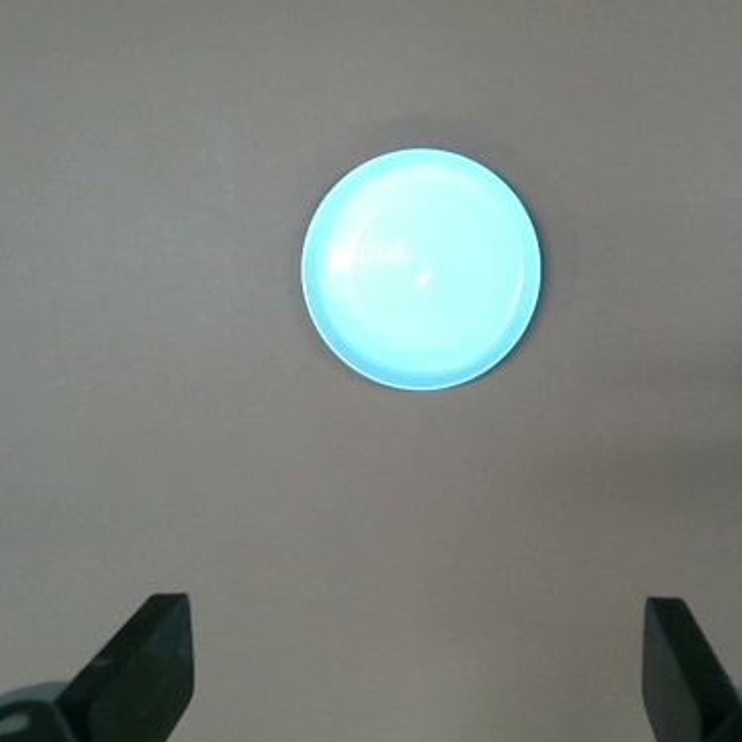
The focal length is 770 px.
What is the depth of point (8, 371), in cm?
63.2
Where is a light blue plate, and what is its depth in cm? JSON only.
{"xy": [422, 262], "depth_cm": 60.4}
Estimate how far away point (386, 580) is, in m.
0.632
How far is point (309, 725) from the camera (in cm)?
64.4
